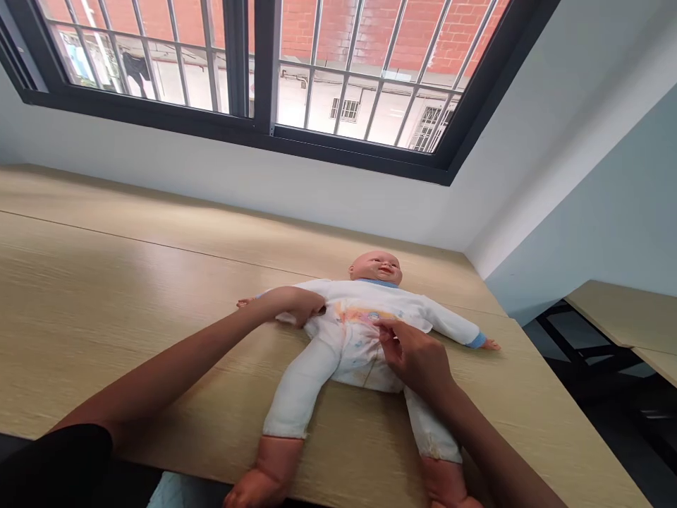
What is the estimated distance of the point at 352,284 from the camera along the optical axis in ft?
1.514

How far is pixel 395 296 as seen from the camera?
0.437 m

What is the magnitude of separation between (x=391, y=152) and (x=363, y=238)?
1.192ft

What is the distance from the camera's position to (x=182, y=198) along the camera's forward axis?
81.9 cm

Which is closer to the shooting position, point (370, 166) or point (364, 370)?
point (364, 370)

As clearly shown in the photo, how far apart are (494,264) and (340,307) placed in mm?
552

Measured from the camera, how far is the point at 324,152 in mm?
752

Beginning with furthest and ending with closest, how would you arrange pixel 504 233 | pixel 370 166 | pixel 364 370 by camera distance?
pixel 370 166 > pixel 504 233 > pixel 364 370

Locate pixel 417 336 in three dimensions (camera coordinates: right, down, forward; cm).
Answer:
(9.9, 13.7, 28.8)

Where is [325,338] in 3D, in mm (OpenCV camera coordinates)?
(-18, 159, 328)

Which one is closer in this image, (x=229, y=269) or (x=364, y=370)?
(x=364, y=370)

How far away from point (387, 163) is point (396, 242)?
34.0cm

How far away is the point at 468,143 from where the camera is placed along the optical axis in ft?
2.084

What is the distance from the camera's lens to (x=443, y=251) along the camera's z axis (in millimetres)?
859

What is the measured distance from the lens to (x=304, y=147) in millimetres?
764

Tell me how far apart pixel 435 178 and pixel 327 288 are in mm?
590

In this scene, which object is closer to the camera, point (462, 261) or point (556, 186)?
point (556, 186)

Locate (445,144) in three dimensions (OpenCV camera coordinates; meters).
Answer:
(0.313, -0.427, 0.659)

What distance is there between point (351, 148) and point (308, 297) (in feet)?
2.152

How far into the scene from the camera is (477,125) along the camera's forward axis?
23.49 inches

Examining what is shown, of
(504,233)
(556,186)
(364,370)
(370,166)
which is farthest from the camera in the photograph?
(370,166)

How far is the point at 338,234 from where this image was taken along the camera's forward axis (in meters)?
0.737

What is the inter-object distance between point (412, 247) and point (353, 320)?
536mm
